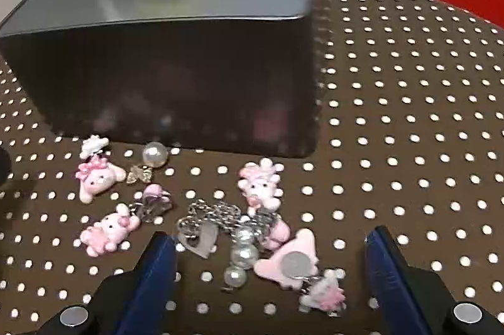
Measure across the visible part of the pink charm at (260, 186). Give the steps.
Physical size: about 1.6 cm
Endpoints: (238, 185), (279, 187)
Size in the image = sqrt((279 - 238)^2 + (187 - 185)^2) = 41 px
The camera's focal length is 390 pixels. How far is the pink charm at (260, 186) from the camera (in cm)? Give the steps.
Distance from the camera = focal length * physical size / size in the image = 390 * 1.6 / 41 = 15.2 cm
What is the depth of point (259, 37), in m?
0.118
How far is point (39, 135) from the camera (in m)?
0.193
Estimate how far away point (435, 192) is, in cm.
14.6
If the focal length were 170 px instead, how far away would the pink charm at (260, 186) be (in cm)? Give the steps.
Distance from the camera = focal length * physical size / size in the image = 170 * 1.6 / 41 = 6.6 cm
